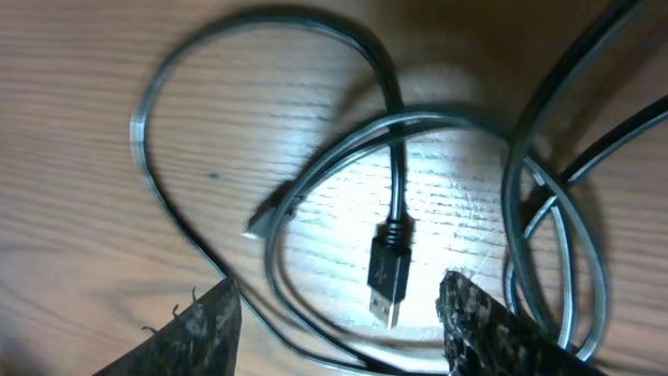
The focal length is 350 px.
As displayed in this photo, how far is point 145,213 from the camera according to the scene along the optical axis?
0.541ft

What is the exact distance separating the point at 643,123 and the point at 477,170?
0.042m

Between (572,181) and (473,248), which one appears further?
(473,248)

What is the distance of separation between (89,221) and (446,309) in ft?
0.596

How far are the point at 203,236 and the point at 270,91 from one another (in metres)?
0.080

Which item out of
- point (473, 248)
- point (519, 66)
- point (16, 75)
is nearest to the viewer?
point (519, 66)

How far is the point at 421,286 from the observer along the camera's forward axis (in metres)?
0.141

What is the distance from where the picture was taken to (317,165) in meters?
0.125

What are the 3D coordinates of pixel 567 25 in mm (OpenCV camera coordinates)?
(59, -41, 88)

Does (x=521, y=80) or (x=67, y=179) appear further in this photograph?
(x=67, y=179)

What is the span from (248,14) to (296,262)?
9.8 centimetres

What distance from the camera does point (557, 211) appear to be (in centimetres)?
11.0

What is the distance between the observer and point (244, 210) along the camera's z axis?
147 mm

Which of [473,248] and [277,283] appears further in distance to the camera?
[277,283]

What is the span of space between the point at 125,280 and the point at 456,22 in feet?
0.685

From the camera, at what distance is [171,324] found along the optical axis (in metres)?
0.068

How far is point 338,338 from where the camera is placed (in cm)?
17.0

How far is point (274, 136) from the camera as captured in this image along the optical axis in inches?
4.97

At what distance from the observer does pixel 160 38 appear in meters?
0.120

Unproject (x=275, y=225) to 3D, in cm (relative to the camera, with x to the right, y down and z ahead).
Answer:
(-2.4, 1.5, 14.5)

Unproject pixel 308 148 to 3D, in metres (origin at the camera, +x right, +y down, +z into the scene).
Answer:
(-0.009, -0.014, 0.125)

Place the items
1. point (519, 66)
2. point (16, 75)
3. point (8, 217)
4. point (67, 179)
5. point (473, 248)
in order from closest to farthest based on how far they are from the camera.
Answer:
point (519, 66), point (473, 248), point (16, 75), point (67, 179), point (8, 217)

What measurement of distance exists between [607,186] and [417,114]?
6.0cm
